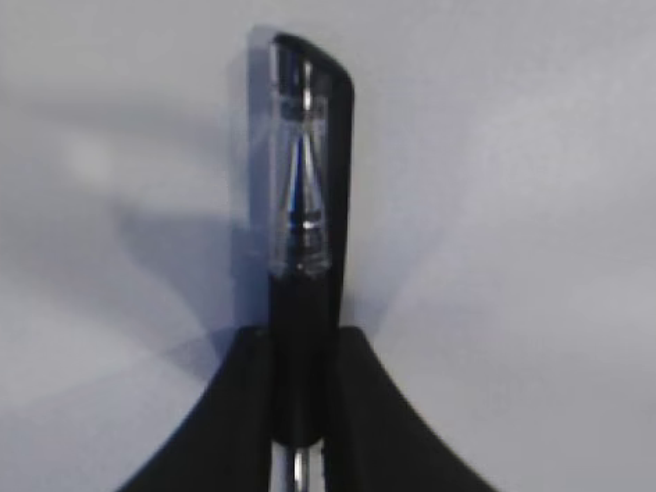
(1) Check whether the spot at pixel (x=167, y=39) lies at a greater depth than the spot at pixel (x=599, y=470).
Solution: No
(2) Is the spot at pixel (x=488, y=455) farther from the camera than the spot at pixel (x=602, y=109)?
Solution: Yes
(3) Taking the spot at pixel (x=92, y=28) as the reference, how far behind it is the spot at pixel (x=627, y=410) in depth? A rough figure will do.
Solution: 3 centimeters
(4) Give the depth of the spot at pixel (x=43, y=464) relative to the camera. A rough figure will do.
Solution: 13 centimeters
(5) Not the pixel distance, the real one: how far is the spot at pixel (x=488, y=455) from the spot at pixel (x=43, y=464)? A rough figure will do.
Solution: 8 centimeters
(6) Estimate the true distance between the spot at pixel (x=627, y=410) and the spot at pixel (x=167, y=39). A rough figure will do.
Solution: 11 centimeters
